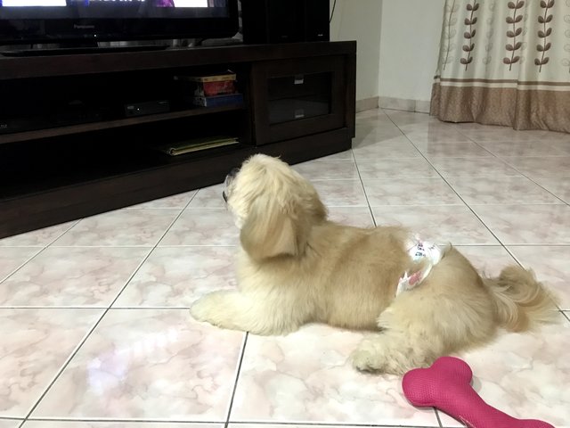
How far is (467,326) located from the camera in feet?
3.38

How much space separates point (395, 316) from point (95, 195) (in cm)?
141

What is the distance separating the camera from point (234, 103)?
2330 mm

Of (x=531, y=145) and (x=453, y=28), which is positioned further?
(x=453, y=28)

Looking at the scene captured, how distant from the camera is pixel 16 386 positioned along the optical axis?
102 cm

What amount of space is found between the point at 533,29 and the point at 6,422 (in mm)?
3524

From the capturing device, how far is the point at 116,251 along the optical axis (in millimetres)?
1662

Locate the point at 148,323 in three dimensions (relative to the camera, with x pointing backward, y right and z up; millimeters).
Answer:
(-1234, -350, -279)

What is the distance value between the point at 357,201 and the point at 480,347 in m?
1.03

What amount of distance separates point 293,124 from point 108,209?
1052 millimetres

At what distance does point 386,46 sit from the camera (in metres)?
4.13

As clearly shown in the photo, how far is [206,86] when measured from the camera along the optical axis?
89.2 inches

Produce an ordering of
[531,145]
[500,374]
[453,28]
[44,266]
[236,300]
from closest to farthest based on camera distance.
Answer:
[500,374] < [236,300] < [44,266] < [531,145] < [453,28]

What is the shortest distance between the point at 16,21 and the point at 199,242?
1.11 m

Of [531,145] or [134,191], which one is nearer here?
[134,191]

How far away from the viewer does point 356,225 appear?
5.90 feet

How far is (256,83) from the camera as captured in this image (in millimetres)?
2322

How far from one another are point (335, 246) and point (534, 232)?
95 cm

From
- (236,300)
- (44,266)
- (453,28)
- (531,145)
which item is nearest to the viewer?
(236,300)

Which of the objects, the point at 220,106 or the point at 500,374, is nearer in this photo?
the point at 500,374

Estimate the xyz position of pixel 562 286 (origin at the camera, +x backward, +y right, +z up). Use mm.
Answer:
(-1344, 773, -202)

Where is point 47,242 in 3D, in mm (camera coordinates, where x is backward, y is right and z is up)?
(-1745, -859, -105)

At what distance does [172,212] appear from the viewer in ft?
6.58
